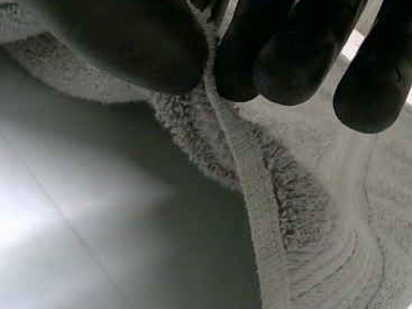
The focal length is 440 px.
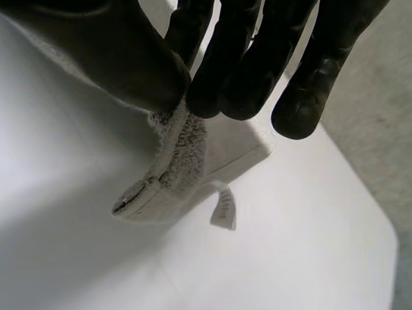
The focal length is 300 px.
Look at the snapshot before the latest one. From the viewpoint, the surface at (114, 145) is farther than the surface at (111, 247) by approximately 1.5 inches.
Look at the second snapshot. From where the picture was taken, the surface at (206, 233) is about 12.9 inches away.
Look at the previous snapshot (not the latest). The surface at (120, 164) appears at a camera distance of 9.0 inches.
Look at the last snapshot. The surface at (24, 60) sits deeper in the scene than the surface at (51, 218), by 1.9 inches.
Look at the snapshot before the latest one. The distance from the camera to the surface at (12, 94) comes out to 9.1 inches.
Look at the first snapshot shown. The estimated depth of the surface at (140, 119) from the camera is 10.0 inches.
